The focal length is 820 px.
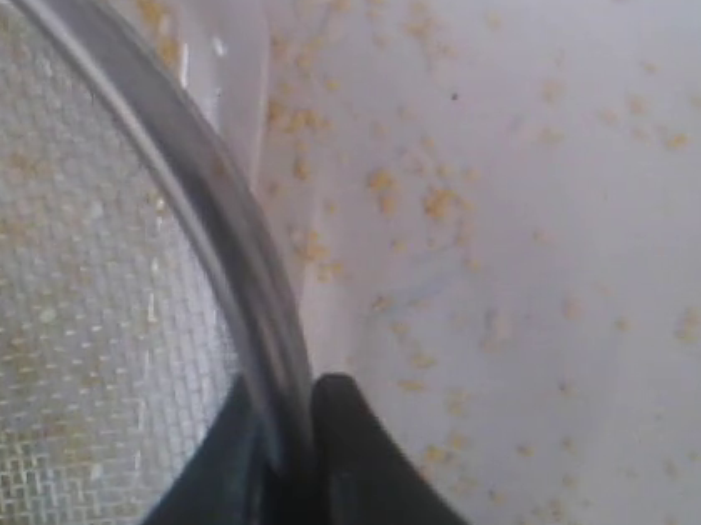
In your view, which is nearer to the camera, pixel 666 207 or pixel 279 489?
pixel 279 489

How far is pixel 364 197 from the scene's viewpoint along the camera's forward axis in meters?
0.147

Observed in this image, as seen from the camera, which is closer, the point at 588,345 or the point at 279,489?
the point at 279,489

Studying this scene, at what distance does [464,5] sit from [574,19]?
1.8 cm

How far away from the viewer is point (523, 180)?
145mm

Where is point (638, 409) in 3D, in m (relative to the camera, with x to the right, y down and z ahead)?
(0.050, 0.025, 0.151)

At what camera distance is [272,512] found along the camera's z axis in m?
0.093

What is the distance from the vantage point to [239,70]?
0.143 m

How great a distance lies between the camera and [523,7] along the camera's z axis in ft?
0.457

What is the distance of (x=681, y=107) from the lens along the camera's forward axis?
0.141 meters

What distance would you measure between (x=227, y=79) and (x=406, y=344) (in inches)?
2.26

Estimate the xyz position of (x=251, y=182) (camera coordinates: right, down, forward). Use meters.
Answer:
(-0.018, -0.014, 0.147)

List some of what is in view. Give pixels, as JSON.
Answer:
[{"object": "sieve", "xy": [166, 172]}]

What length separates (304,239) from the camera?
149 millimetres

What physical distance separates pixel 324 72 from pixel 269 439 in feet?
0.232

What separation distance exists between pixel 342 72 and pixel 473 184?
3.0 centimetres

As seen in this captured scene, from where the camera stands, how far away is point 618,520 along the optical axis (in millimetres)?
156
